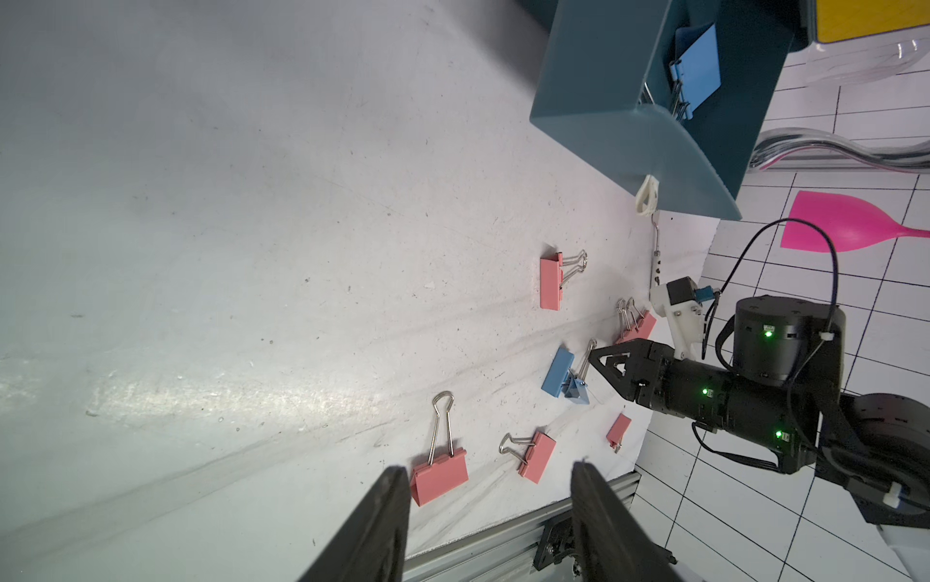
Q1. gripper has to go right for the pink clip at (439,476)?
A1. nope

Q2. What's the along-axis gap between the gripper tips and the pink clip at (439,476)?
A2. Approx. 120 millimeters.

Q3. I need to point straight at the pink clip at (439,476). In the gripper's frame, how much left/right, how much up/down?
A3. 35 millimeters to the left / 169 millimeters down.

